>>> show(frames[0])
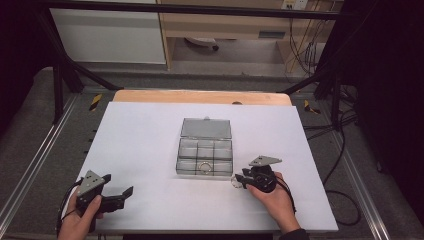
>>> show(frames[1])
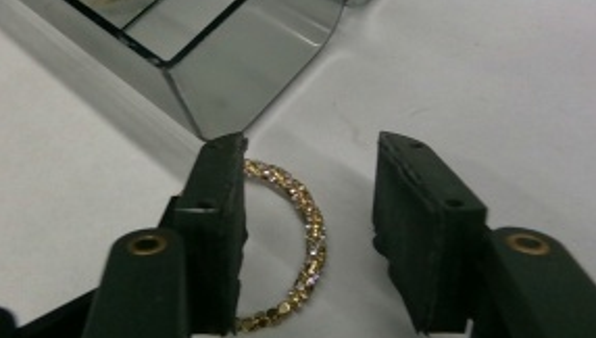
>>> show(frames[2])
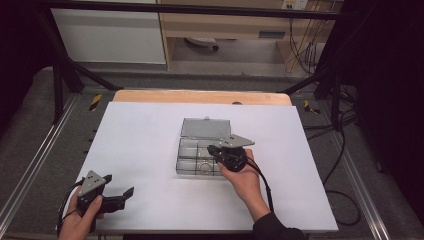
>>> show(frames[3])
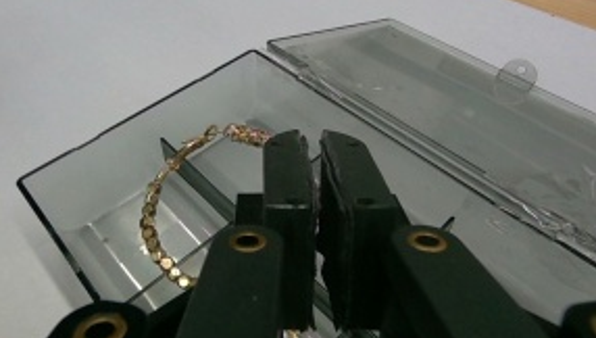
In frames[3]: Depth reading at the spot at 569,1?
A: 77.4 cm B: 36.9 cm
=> B
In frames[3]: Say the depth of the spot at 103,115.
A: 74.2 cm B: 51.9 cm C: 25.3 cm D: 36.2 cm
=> C
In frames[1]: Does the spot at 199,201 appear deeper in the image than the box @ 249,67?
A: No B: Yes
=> A
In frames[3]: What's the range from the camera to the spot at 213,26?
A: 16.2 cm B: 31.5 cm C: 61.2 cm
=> B
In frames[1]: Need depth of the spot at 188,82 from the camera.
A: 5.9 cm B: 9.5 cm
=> B
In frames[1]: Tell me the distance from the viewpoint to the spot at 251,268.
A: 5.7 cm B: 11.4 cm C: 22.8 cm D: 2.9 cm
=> B
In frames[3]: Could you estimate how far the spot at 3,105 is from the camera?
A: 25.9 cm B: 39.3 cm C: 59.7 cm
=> A
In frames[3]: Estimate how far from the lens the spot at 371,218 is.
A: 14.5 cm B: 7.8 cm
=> B
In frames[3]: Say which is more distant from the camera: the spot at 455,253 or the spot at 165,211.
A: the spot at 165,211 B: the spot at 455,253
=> A
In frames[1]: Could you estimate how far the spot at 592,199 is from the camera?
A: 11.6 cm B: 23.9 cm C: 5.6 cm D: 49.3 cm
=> A
